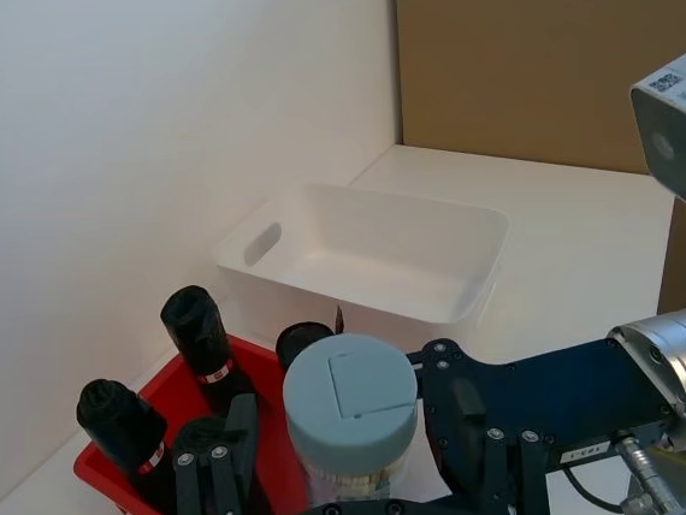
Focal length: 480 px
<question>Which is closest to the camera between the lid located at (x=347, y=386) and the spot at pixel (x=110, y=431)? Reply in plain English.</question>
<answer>In this photo, of the lid located at (x=347, y=386) and the spot at pixel (x=110, y=431), the one closer to the camera is the lid located at (x=347, y=386).</answer>
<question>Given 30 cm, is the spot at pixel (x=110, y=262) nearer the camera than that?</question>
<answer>No</answer>
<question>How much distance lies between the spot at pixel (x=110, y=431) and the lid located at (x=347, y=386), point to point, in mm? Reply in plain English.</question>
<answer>The estimated distance from the lid located at (x=347, y=386) to the spot at pixel (x=110, y=431) is 235 mm.</answer>
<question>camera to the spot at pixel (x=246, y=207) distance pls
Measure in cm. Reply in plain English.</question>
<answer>The spot at pixel (x=246, y=207) appears at a camera distance of 64.7 cm.</answer>
